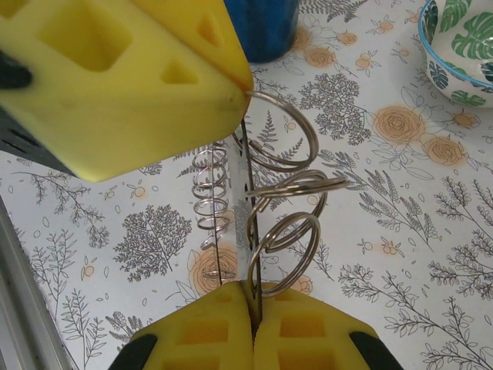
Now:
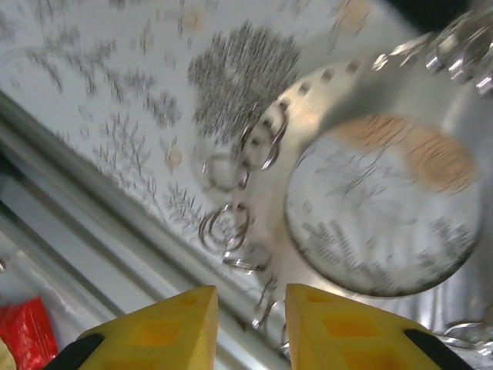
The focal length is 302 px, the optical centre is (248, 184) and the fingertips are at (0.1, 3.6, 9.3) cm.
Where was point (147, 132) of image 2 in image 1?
[79, 248]
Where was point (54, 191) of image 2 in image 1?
out of view
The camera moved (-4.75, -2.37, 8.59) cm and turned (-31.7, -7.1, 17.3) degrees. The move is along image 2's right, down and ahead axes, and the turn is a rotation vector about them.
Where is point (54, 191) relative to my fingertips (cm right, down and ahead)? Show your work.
Same point in image 1: out of view, so can't triangulate
Estimated depth ≈ 19.5 cm
Right of the camera ≈ -12.7 cm
Down from the camera ≈ 0.4 cm
Offset = (right, down, depth) - fingertips = (-12.7, 0.4, 19.5) - (0.1, 3.6, 9.3) = (-12.8, -3.2, 10.2) cm
Between the fingers? no
